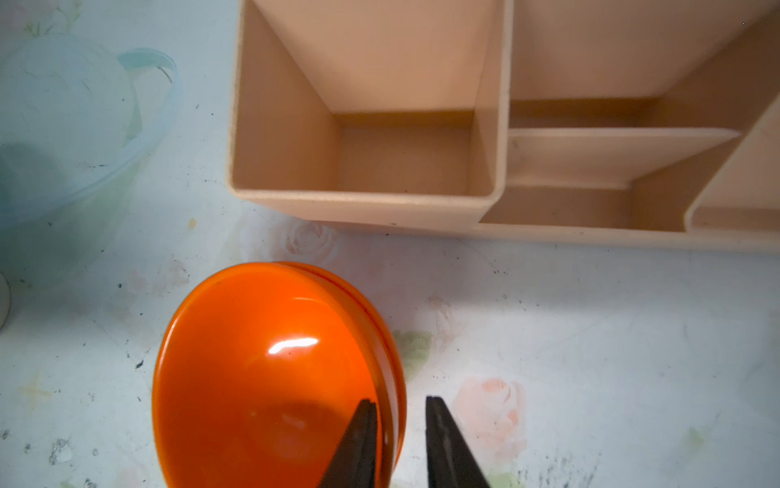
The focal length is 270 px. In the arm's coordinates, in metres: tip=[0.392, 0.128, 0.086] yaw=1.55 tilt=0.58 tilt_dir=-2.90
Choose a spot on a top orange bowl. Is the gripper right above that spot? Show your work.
Top orange bowl: at (261, 381)
Where the gripper would land: (392, 406)
Gap right in the picture: about -0.067 m
Gap up in the picture: about -0.004 m
Picture right, in the arm's axes = (cos(yaw), sin(yaw)) = (cos(1.55), sin(1.55)) = (0.021, 1.000)
Picture up, in the arm's axes = (-sin(yaw), cos(yaw)) = (-1.000, 0.021)
Move = gap right * picture right + gap up * picture up = -0.067 * (0.021, 1.000) + (-0.004) * (-1.000, 0.021) = (0.003, -0.067) m
Target = tip + move = (0.392, 0.128) + (0.003, -0.067) = (0.395, 0.061) m
Length of the move = sqrt(0.003^2 + (-0.067)^2) = 0.067 m
Lined up (within 0.02 m)? 0.067 >= 0.02, so no
